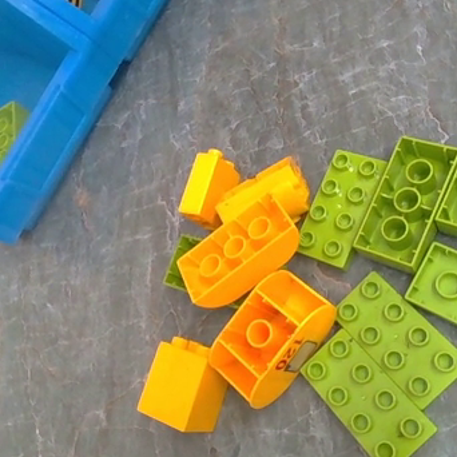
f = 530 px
If the orange lego located at 282,322 were picked up and set down at the lime green lego located at 386,424, it would have traveled across the image to the right.
If the green brick located at 422,362 were picked up and set down at the orange lego located at 282,322, it would have traveled across the image to the left.
Toward the lime green lego located at 386,424, the orange lego located at 282,322 must move in the image in this vertical direction: down.
